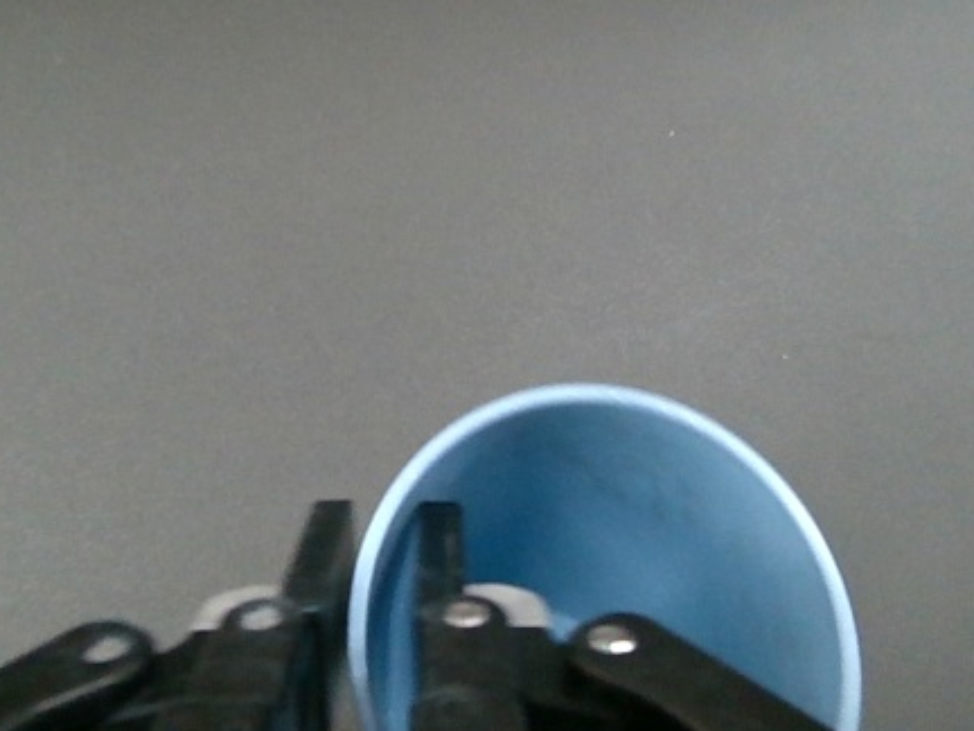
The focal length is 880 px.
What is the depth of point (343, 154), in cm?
29.1
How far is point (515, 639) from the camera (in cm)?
11.5
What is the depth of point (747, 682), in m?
0.10
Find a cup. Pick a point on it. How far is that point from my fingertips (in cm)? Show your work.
Where the fingertips would meet: at (389, 590), depth ~ 16.4 cm
Cup: at (641, 520), depth ~ 18.4 cm
Ahead = object depth - fingertip depth = 18.4 - 16.4 = 2.0 cm
Right of the fingertips ~ 5.2 cm
Down from the fingertips ~ -0.8 cm
Distance = sqrt(ahead**2 + right**2 + down**2) = sqrt(2.0**2 + 5.2**2 + (-0.8)**2) = 5.6 cm
